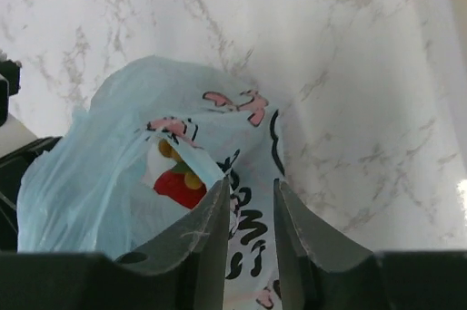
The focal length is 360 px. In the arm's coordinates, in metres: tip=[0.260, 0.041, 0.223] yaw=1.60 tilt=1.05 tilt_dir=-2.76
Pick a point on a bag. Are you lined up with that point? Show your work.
Bag: at (164, 122)
Where the gripper would land if lowered straight down: (371, 177)
Error right in the picture: about -0.057 m
Error up in the picture: about 0.033 m
Picture right, in the arm's axes = (cos(yaw), sin(yaw)) = (cos(1.60), sin(1.60)) = (-0.029, 1.000)
Picture up, in the arm's axes = (-sin(yaw), cos(yaw)) = (-1.000, -0.029)
Move = error right * picture right + error up * picture up = -0.057 * (-0.029, 1.000) + 0.033 * (-1.000, -0.029) = (-0.031, -0.058) m
Target = tip + move = (0.260, 0.041) + (-0.031, -0.058) = (0.229, -0.017) m
Distance to move = sqrt((-0.031)^2 + (-0.058)^2) = 0.066 m
Lined up (within 0.02 m)? 0.066 >= 0.02, so no
